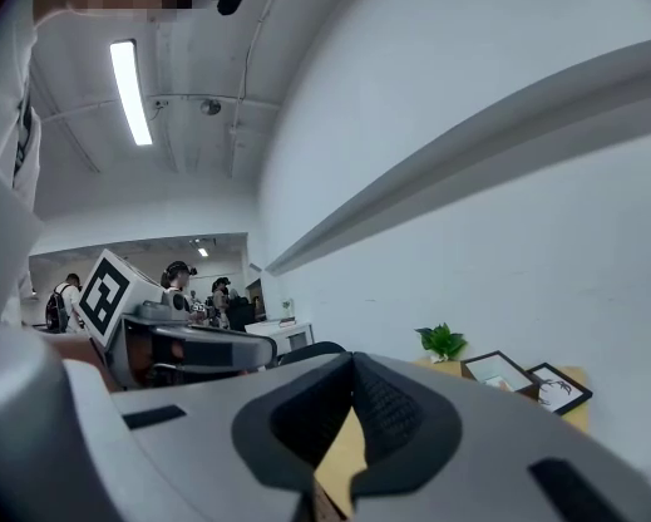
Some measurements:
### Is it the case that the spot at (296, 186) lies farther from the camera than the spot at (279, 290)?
No.

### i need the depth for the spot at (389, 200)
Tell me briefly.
Estimated at 0.86 m.

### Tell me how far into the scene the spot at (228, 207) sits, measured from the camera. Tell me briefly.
Maybe 3.22 m.

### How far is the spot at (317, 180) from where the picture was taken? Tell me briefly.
1.16 m from the camera.

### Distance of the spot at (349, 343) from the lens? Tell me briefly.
Its depth is about 1.30 m.

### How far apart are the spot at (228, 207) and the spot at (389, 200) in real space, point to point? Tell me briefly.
The distance is about 3.20 m.

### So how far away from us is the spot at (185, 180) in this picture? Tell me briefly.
Roughly 2.96 m from the viewpoint.

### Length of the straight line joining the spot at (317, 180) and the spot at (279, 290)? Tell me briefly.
Approximately 2.19 m.

